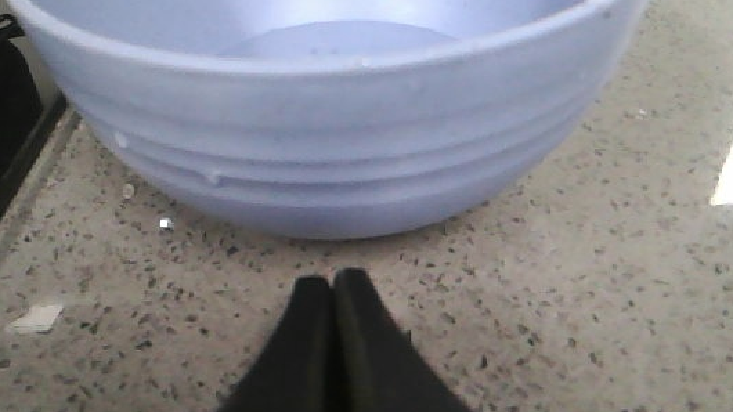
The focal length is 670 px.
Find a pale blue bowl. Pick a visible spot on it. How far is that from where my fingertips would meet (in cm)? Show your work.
Where the fingertips would meet: pixel (338, 322), depth: about 11.7 cm
Pale blue bowl: pixel (343, 31), depth: about 23.8 cm
Forward = object depth - fingertip depth = 23.8 - 11.7 = 12.1 cm
Right of the fingertips: about 0.3 cm
Down from the fingertips: about -7.0 cm
Straight-line distance = sqrt(forward^2 + right^2 + down^2) = sqrt(12.1^2 + 0.3^2 + (-7.0)^2) = 14.0 cm
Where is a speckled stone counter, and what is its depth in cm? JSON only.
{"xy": [577, 332], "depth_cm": 15.0}
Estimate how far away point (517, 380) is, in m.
0.142
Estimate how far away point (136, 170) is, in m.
0.146
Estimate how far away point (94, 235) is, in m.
0.181
